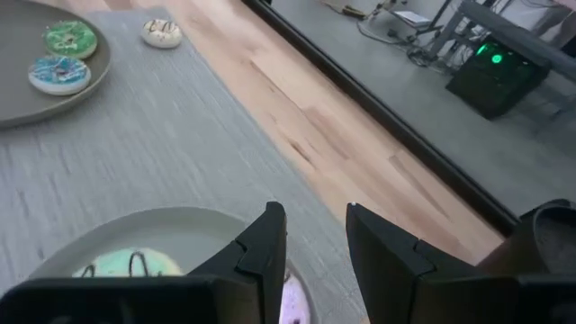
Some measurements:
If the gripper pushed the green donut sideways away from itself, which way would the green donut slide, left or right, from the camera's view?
left
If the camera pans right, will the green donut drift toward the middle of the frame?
no
